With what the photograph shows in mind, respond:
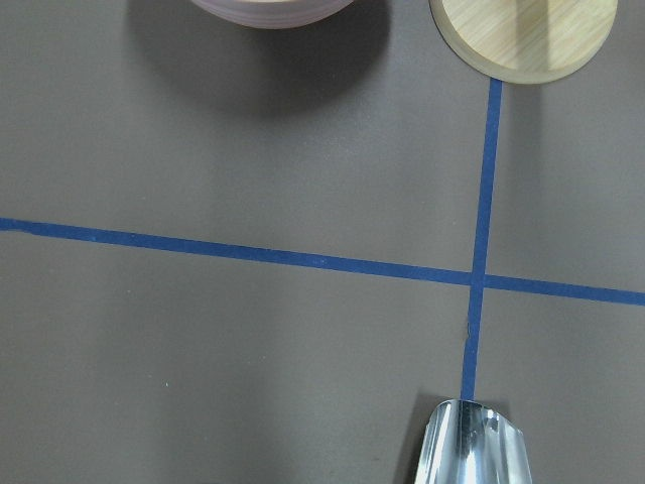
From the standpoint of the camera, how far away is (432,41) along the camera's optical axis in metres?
0.368

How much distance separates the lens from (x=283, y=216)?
13.87 inches

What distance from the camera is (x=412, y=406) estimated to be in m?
0.345

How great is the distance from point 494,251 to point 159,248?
0.829 ft

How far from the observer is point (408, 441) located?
34.3cm

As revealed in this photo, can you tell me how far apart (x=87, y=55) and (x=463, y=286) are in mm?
337

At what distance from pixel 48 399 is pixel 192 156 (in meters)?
0.204

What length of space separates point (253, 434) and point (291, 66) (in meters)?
0.278

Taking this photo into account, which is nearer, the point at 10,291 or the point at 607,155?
the point at 10,291

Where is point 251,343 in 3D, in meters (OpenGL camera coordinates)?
(-0.053, -0.076, -0.344)

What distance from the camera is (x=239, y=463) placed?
33.7 cm

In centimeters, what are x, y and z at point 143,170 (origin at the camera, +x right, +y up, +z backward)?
(-13.5, 5.2, -35.0)

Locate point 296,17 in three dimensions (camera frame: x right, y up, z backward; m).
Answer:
(-0.017, 0.141, -0.295)

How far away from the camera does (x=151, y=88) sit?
355 millimetres

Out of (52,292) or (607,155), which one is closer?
(52,292)

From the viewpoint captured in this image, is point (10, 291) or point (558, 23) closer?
point (10, 291)

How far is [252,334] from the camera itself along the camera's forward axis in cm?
34.5

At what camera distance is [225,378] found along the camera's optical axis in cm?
34.1

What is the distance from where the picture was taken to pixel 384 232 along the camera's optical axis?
355 millimetres

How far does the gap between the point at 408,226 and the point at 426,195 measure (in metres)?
0.028

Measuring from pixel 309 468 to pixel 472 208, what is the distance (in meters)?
0.229
